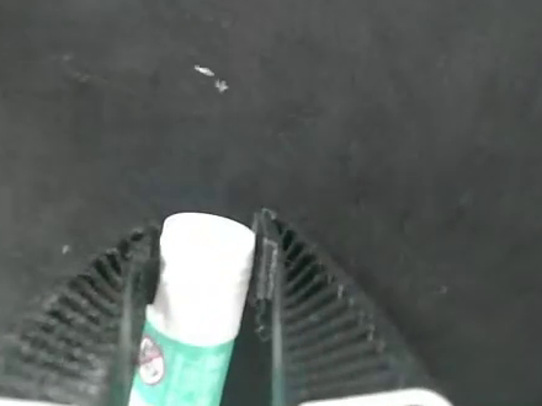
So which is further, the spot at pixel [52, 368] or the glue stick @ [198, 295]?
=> The glue stick @ [198, 295]
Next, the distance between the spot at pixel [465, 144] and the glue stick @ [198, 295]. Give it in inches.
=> 3 inches
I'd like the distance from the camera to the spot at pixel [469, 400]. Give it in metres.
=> 0.14 metres
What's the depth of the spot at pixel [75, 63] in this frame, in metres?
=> 0.14 metres
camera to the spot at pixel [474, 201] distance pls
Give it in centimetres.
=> 13 centimetres
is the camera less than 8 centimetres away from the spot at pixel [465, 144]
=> No
